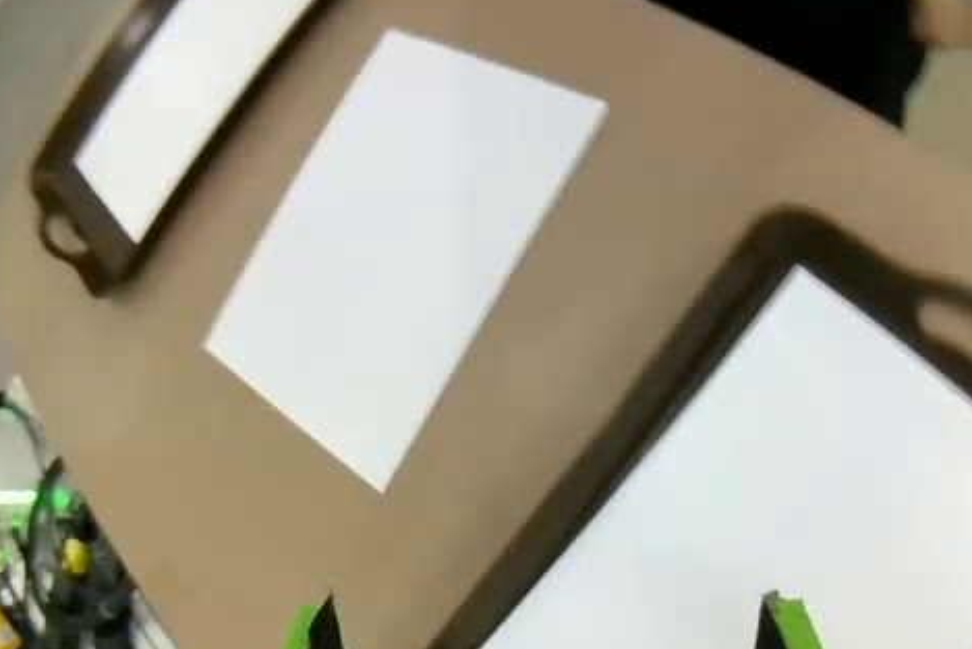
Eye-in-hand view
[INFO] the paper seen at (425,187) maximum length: 12 inches
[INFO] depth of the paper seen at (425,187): 20 inches
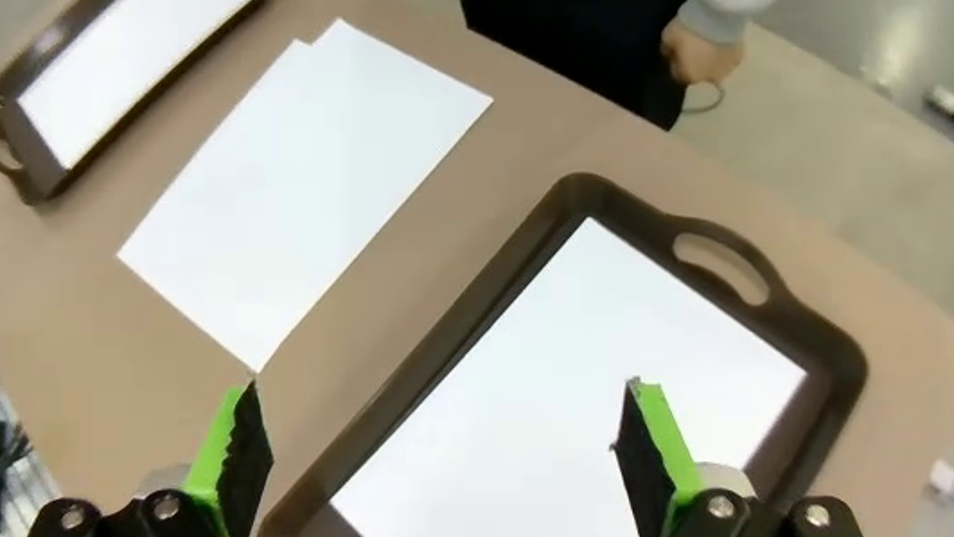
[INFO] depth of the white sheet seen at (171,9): 29 inches
